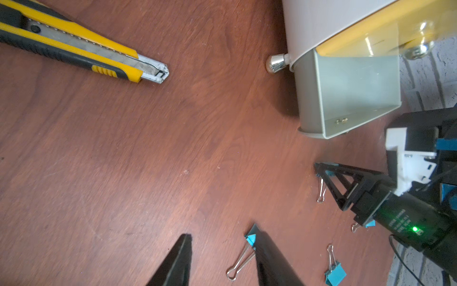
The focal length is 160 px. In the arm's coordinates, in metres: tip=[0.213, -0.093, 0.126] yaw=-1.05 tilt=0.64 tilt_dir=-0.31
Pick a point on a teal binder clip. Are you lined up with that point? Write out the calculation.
Teal binder clip: pixel (335, 274)
Going straight down, the gripper lands at: (180, 185)
Error right in the picture ≈ 0.343 m
Error up in the picture ≈ -0.240 m
Picture right, in the arm's axes = (cos(yaw), sin(yaw)) = (cos(-1.05), sin(-1.05)) = (0.498, -0.867)
Picture up, in the arm's axes = (-sin(yaw), cos(yaw)) = (0.867, 0.498)
Move = error right * picture right + error up * picture up = 0.343 * (0.498, -0.867) + (-0.240) * (0.867, 0.498) = (-0.037, -0.417) m
Target = tip + move = (0.213, -0.093) + (-0.037, -0.417) = (0.176, -0.510) m
Length of the move = sqrt((-0.037)^2 + (-0.417)^2) = 0.419 m
Lined up (within 0.02 m)? 0.419 >= 0.02, so no
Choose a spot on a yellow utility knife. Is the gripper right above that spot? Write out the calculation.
Yellow utility knife: pixel (35, 29)
Going straight down, the gripper lands at: (180, 185)
Error right in the picture ≈ -0.111 m
Error up in the picture ≈ 0.134 m
Picture right, in the arm's axes = (cos(yaw), sin(yaw)) = (cos(-1.05), sin(-1.05)) = (0.498, -0.867)
Picture up, in the arm's axes = (-sin(yaw), cos(yaw)) = (0.867, 0.498)
Move = error right * picture right + error up * picture up = -0.111 * (0.498, -0.867) + 0.134 * (0.867, 0.498) = (0.061, 0.163) m
Target = tip + move = (0.213, -0.093) + (0.061, 0.163) = (0.274, 0.070) m
Length of the move = sqrt(0.061^2 + 0.163^2) = 0.174 m
Lined up (within 0.02 m)? 0.174 >= 0.02, so no
